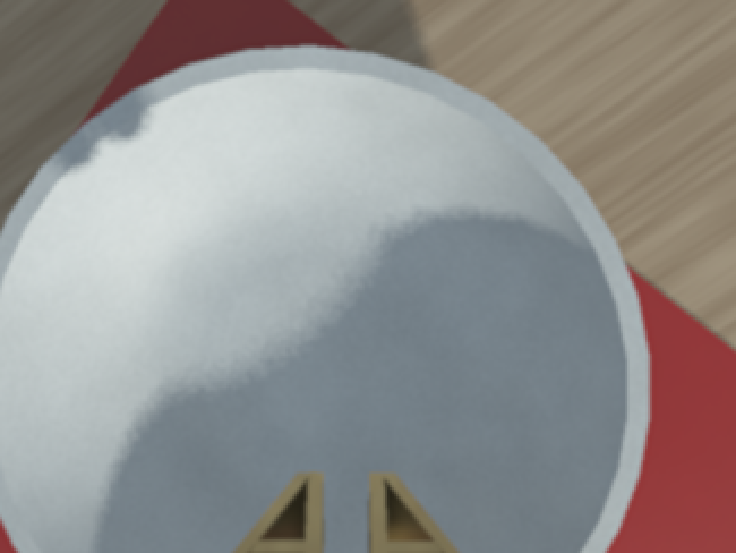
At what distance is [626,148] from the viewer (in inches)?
6.15

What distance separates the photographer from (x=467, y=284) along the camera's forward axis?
0.153 m

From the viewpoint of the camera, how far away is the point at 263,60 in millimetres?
129

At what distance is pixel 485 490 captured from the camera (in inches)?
6.02

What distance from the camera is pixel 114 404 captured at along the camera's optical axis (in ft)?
0.506

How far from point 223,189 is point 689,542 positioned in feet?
0.330

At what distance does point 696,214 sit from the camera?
0.157 metres

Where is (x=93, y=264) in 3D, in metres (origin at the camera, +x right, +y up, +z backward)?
(-0.044, 0.002, -0.147)

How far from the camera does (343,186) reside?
15.1 cm

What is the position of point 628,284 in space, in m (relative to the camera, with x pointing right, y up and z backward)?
(0.036, -0.001, -0.131)

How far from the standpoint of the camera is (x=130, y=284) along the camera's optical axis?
0.152m
